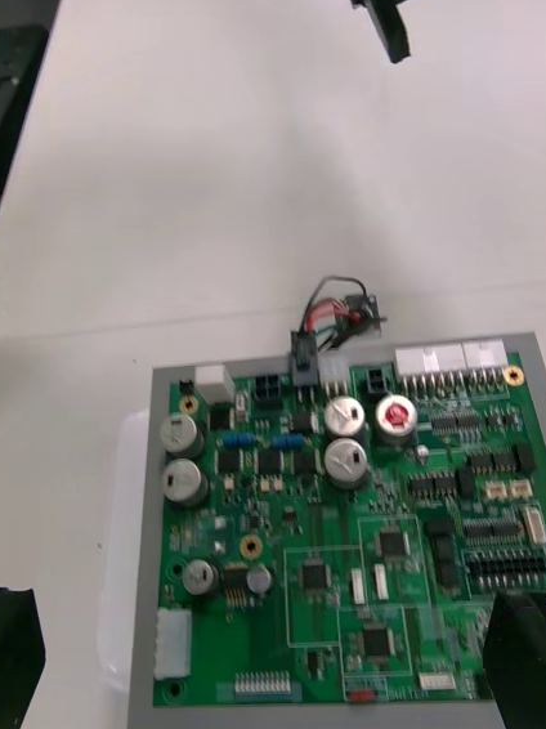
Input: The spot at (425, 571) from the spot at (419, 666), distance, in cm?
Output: approx. 3.5 cm
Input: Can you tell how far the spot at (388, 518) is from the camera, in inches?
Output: approx. 8.6 in
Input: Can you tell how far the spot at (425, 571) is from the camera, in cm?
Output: approx. 20.7 cm
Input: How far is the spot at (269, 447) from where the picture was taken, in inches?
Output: approx. 9.3 in
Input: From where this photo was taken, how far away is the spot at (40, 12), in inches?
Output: approx. 86.7 in
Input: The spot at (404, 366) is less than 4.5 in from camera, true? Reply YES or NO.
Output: NO
